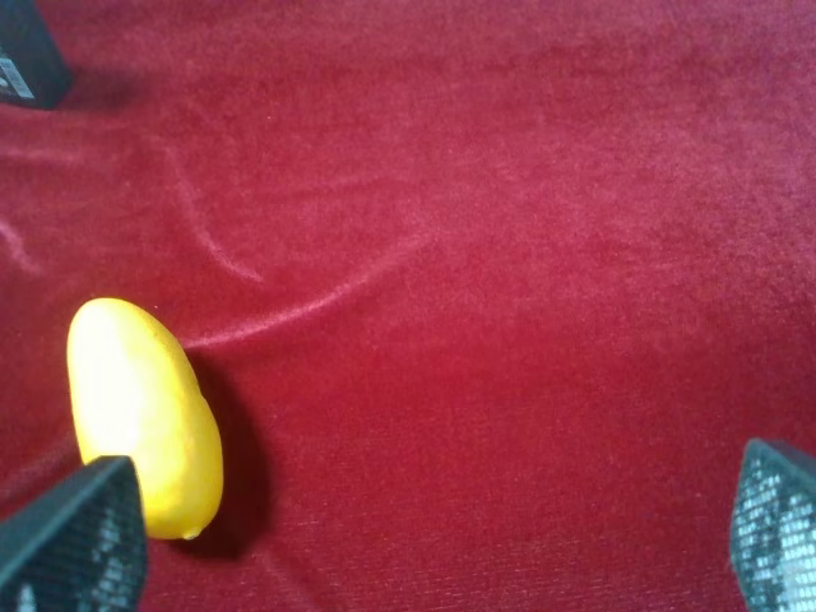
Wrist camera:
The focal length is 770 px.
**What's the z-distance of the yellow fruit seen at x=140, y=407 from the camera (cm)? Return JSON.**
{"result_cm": 33.5}

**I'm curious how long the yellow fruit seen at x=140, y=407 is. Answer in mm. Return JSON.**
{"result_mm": 123}

